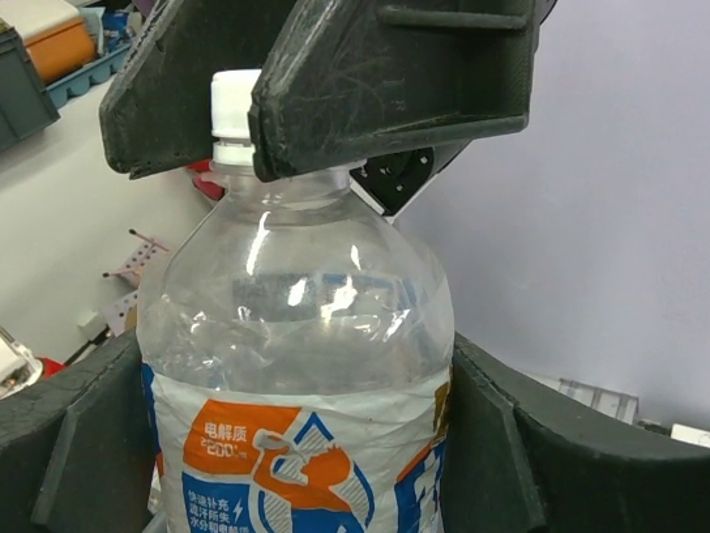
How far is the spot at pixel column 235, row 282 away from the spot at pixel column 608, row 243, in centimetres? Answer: 57.5 centimetres
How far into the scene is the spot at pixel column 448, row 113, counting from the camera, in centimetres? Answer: 13.7 centimetres
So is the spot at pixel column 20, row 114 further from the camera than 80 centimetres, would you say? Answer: yep
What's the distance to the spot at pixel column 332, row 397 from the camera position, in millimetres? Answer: 99 millimetres
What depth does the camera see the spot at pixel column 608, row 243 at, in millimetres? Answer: 602 millimetres
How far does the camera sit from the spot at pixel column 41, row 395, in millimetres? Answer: 88 millimetres
